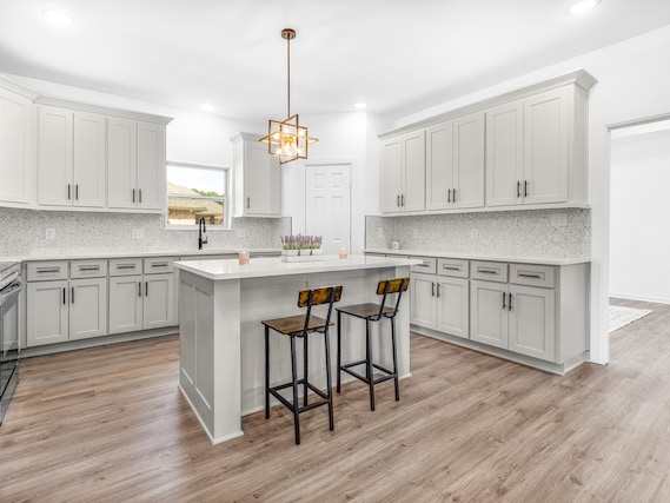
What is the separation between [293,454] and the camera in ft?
6.99

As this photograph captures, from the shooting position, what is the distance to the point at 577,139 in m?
3.55

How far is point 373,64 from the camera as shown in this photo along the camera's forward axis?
3995 millimetres

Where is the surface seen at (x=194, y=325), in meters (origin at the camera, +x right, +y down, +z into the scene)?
(-0.99, 0.53, 2.59)

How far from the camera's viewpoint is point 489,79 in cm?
440

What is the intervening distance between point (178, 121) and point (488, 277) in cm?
448

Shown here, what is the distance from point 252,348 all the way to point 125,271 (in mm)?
2423

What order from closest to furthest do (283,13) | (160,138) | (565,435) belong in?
(565,435)
(283,13)
(160,138)

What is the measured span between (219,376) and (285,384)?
0.56 meters

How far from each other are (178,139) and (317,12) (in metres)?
2.96

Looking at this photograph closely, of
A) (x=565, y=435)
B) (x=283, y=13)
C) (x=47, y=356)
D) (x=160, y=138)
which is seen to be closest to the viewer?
(x=565, y=435)

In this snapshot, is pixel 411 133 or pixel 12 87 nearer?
pixel 12 87

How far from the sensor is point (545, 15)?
314cm

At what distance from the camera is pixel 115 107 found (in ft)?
14.5

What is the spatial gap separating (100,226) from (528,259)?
15.9 ft

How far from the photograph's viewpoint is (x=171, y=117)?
4968 mm

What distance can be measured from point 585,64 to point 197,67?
3974mm

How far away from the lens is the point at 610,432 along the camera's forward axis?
2.45 meters

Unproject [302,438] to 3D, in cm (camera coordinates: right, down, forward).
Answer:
(-21, 116, 229)

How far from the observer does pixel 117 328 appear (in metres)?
4.09

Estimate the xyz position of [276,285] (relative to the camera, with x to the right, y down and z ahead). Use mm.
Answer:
(-431, 248, 2675)

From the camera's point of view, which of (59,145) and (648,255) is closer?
(59,145)
